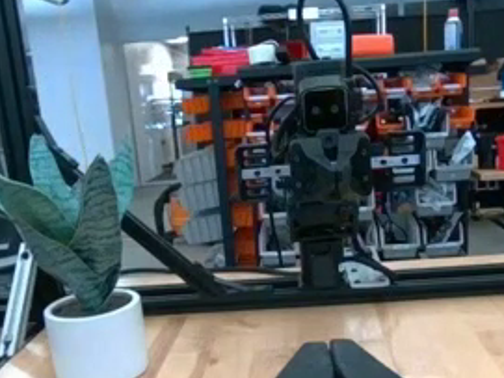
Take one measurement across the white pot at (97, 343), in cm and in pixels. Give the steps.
Actual span ≈ 8.9 cm
Edges: (50, 348), (144, 334)
Span in the image = √((144 - 50)² + (348 - 334)²) = 95 px
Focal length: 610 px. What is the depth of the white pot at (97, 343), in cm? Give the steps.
Distance = focal length × actual span / span in the image = 610 × 8.9 / 95 = 57.1 cm
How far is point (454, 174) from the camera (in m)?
2.18
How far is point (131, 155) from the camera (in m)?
0.62
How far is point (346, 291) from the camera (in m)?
0.76
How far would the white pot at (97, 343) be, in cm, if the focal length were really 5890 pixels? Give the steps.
Distance = focal length × actual span / span in the image = 5890 × 8.9 / 95 = 551.8 cm
